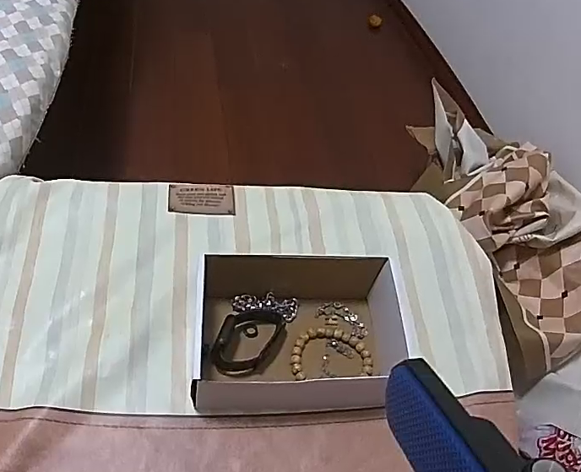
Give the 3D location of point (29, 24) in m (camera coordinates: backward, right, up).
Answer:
(-0.744, -0.431, 0.363)

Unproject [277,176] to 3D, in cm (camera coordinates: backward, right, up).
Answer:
(-125.9, -3.1, 14.5)

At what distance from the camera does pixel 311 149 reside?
133.7cm

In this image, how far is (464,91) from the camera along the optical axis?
59.02 inches

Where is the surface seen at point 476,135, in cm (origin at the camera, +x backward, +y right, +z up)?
(-111.2, 43.2, 21.8)

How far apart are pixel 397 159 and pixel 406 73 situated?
430mm

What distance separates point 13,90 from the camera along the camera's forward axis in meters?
0.646

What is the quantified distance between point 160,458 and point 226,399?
0.253 feet

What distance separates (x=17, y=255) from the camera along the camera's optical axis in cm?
49.2

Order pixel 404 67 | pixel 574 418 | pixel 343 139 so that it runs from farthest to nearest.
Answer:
pixel 404 67 > pixel 343 139 > pixel 574 418

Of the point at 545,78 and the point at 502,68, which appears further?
the point at 502,68

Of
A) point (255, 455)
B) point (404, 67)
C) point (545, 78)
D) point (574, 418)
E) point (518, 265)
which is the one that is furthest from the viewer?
point (404, 67)

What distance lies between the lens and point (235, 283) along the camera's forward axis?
489 millimetres

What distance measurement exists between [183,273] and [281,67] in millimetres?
1175

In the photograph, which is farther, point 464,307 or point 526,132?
point 526,132

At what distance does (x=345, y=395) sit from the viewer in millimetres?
427

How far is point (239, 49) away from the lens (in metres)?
1.586

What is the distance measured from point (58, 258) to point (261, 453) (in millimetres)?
284

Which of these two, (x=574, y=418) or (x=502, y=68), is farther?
(x=502, y=68)

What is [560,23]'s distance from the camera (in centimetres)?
101.3

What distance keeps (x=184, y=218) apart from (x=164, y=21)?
1.331 metres

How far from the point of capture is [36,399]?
0.404 metres

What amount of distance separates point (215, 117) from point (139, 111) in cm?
20.9
